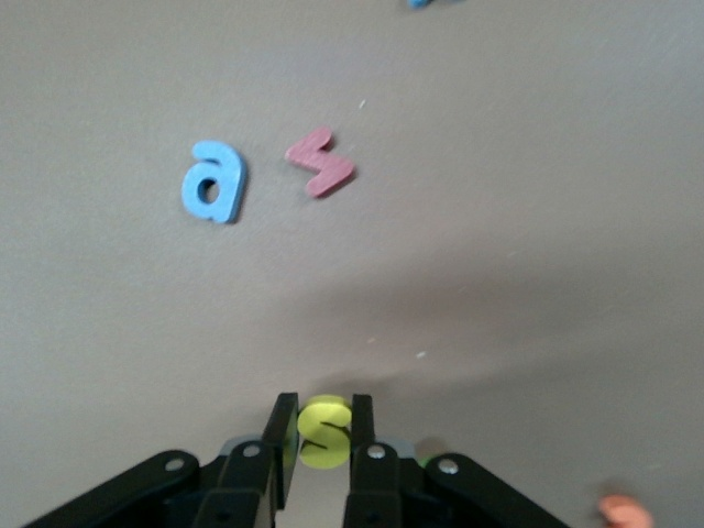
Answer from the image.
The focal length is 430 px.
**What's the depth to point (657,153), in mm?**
about 184 mm

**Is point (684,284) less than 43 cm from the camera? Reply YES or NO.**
YES

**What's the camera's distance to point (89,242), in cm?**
about 19.8 cm

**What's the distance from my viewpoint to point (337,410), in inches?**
about 5.7 in

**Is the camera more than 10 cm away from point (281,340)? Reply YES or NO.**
YES

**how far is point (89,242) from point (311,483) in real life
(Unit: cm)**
about 15.4 cm

